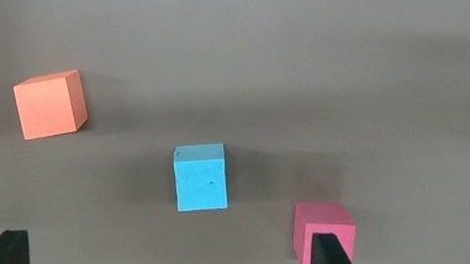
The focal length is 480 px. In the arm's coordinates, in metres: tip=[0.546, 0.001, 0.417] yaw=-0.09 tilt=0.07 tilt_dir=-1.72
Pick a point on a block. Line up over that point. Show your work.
Block: pixel (52, 104)
Where the gripper would land: (195, 61)
Gap right in the image ≈ -0.158 m
Gap up in the image ≈ -0.035 m
Image right, in the arm's axes = (cos(yaw), sin(yaw)) = (cos(-0.09), sin(-0.09)) = (0.996, -0.090)
Image up, in the arm's axes = (-sin(yaw), cos(yaw)) = (0.090, 0.996)
Move = gap right × image right + gap up × image up = -0.158 × (0.996, -0.090) + (-0.035) × (0.090, 0.996) = (-0.161, -0.021) m
Goal = tip + move = (0.546, 0.001) + (-0.161, -0.021) = (0.385, -0.020) m
Distance to move = √((-0.161)² + (-0.021)²) = 0.162 m
Lined up before moving (within 0.02 m)? 0.162 ≥ 0.02, so no
